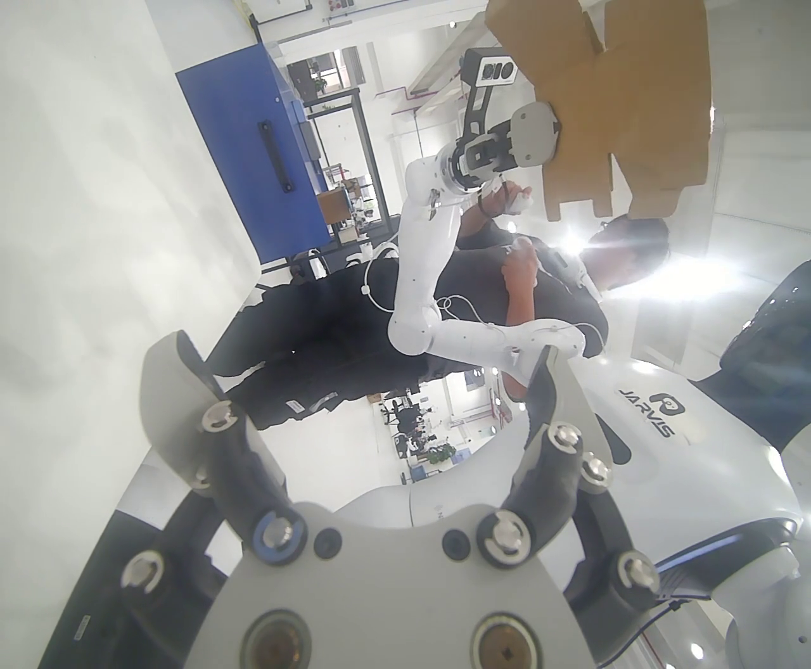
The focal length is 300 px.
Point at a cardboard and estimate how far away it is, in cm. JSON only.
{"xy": [637, 98], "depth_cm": 21.1}
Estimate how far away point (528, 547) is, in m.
0.056
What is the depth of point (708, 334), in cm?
375.4
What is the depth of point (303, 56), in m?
4.743
